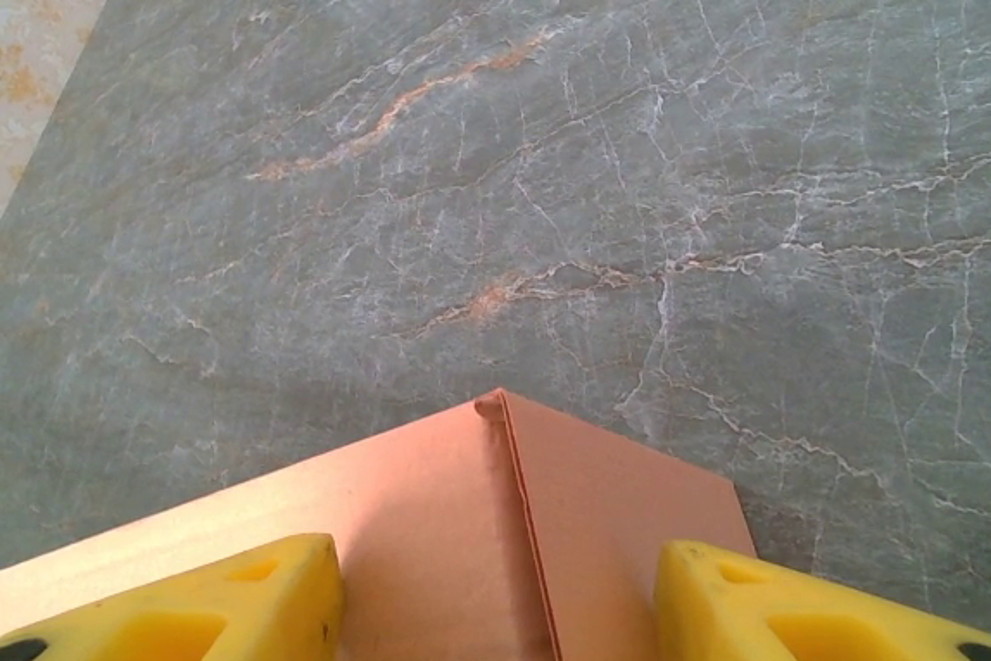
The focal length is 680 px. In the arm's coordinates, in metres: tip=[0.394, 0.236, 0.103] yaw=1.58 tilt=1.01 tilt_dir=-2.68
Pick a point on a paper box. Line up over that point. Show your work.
Paper box: at (501, 527)
Going straight down, the gripper lands at: (501, 572)
Error right in the image: about 0.007 m
Error up in the image: about 0.005 m
Image right, in the arm's axes = (cos(yaw), sin(yaw)) = (cos(1.58), sin(1.58)) = (-0.009, 1.000)
Image up, in the arm's axes = (-sin(yaw), cos(yaw)) = (-1.000, -0.009)
Move = error right * image right + error up * image up = 0.007 * (-0.009, 1.000) + 0.005 * (-1.000, -0.009) = (-0.005, 0.007) m
Target = tip + move = (0.394, 0.236) + (-0.005, 0.007) = (0.389, 0.243) m
Length of the move = sqrt((-0.005)^2 + 0.007^2) = 0.009 m
Lined up before the move (within 0.02 m)? 0.009 < 0.02, so yes
